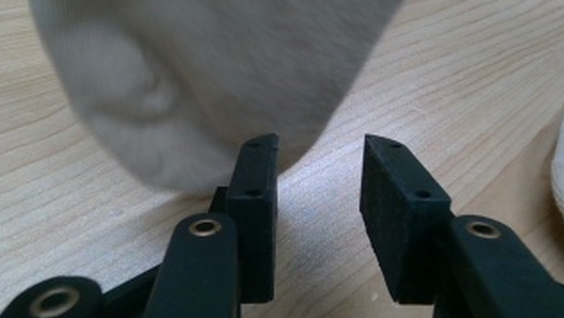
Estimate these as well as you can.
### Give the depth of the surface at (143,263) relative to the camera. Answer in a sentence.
The z-distance from the camera to the surface at (143,263) is 12.0 centimetres.

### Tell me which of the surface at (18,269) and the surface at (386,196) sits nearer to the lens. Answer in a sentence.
The nearer to the camera, of the surface at (18,269) and the surface at (386,196), is the surface at (386,196).

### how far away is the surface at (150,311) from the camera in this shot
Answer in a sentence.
The camera depth at the surface at (150,311) is 5.2 centimetres.

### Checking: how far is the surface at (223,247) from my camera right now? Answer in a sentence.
The distance between the camera and the surface at (223,247) comes out to 6.5 centimetres.

